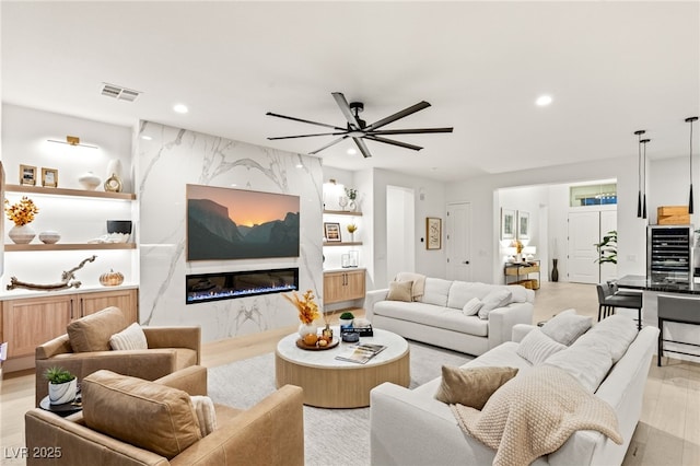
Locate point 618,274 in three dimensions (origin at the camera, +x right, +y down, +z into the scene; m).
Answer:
(4.55, 0.69, 6.02)

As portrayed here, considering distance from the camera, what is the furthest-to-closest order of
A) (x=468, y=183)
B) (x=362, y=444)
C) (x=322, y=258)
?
(x=468, y=183)
(x=322, y=258)
(x=362, y=444)

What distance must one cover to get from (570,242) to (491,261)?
487 centimetres

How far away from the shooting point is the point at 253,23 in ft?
7.74

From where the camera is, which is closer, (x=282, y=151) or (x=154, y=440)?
(x=154, y=440)

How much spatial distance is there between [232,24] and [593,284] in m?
11.7

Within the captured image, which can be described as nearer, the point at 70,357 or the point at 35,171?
the point at 70,357

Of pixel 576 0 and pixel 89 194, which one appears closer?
pixel 576 0

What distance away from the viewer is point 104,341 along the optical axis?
109 inches

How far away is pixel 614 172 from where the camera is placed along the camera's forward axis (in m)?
6.07

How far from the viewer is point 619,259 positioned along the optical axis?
602 centimetres

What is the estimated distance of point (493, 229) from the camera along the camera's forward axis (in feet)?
25.6

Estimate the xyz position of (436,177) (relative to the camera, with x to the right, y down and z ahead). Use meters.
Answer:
(2.01, -1.28, 8.21)

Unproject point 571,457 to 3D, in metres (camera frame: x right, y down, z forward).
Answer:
(0.81, 0.83, 1.31)

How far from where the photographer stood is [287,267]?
589cm

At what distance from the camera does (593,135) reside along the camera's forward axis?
4.81m

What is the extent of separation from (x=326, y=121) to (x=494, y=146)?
2736mm

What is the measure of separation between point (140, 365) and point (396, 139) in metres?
4.12

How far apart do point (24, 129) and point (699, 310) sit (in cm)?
757

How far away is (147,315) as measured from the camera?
14.6 feet

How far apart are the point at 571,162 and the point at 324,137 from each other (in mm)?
4648

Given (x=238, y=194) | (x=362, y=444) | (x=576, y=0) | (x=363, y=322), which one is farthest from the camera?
(x=238, y=194)

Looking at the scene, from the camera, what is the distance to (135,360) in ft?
8.59
